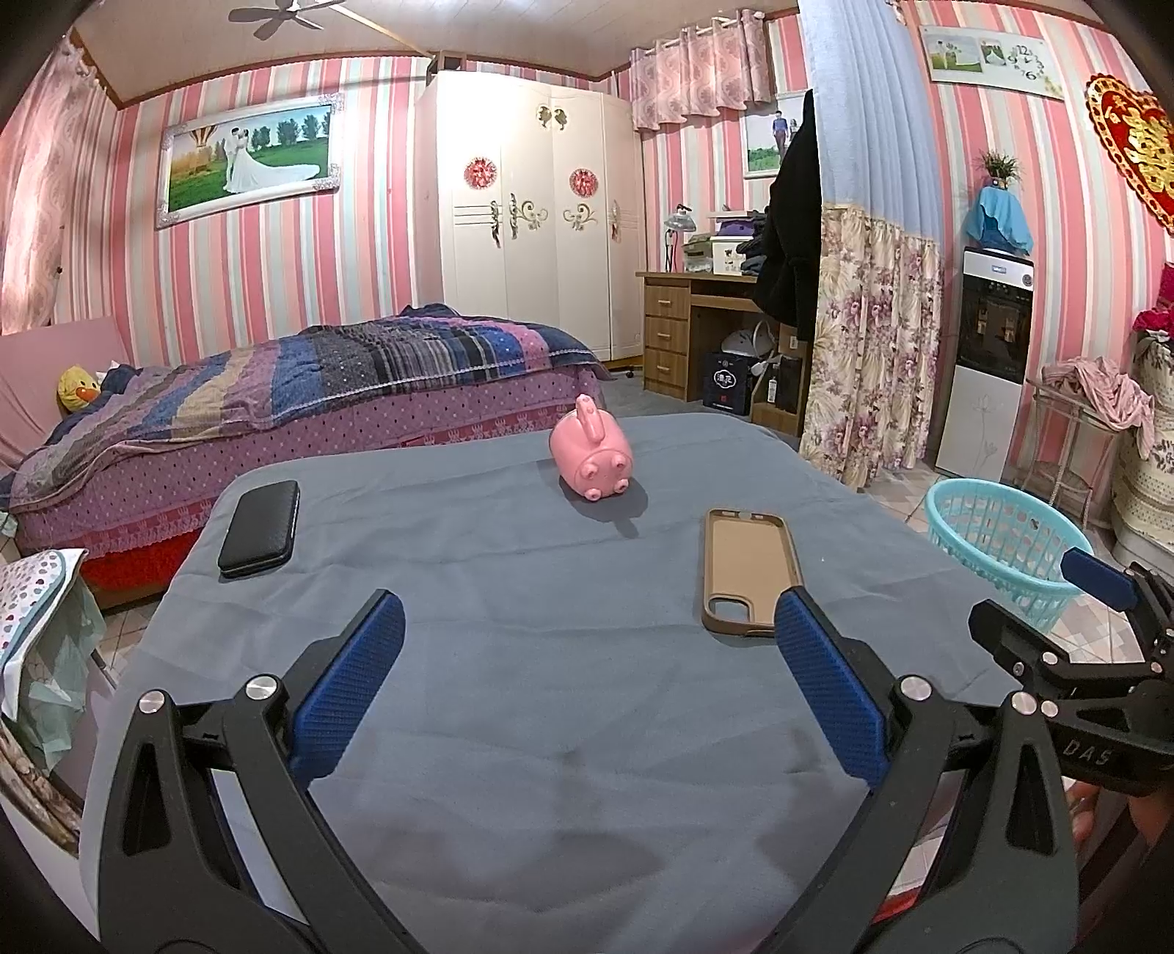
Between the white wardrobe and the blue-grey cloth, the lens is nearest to the blue-grey cloth.
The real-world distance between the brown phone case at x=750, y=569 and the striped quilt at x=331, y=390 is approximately 1125 mm.
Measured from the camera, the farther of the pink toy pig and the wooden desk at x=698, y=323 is the wooden desk.
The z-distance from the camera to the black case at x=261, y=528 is 361 mm.
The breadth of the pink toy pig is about 95 mm.
